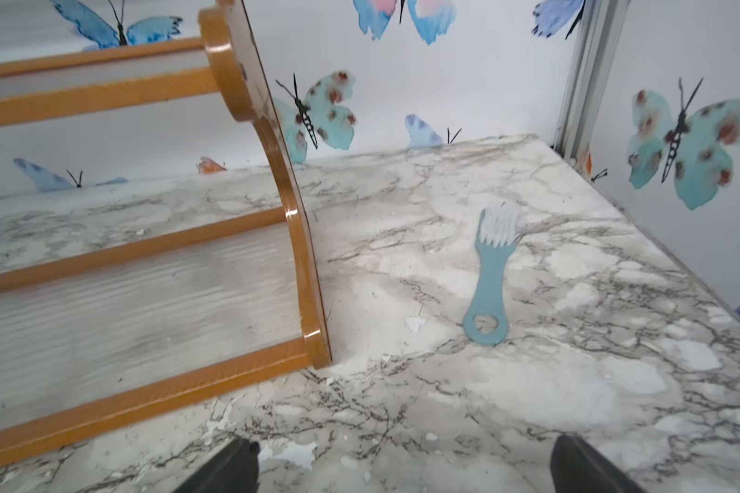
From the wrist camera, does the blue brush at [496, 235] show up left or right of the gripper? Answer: right
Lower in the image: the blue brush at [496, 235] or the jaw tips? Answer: the jaw tips
